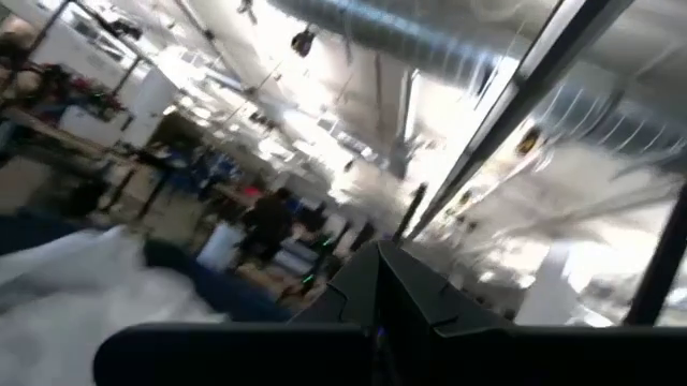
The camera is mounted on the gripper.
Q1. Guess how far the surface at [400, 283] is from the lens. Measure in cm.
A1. Approximately 7.6 cm.

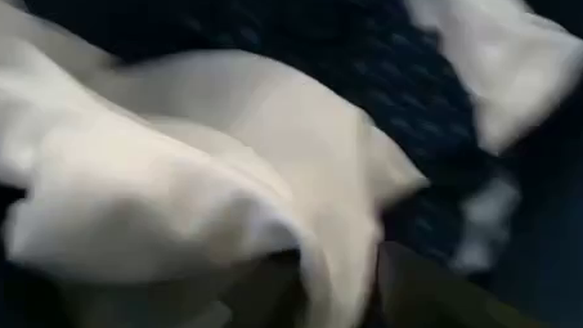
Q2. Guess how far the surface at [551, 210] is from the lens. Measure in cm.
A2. Approximately 22.9 cm.

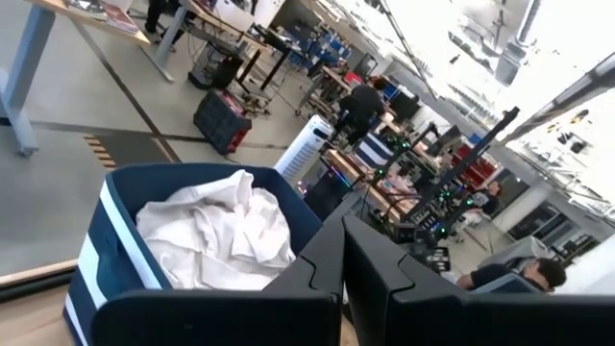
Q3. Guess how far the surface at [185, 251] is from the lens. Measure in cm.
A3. Approximately 43.6 cm.

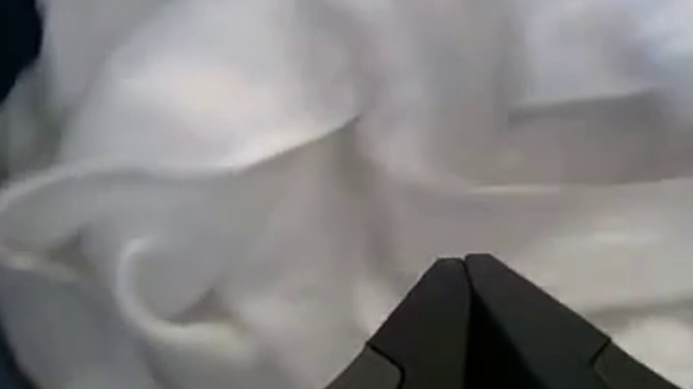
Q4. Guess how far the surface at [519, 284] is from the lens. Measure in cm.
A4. Approximately 9.1 cm.

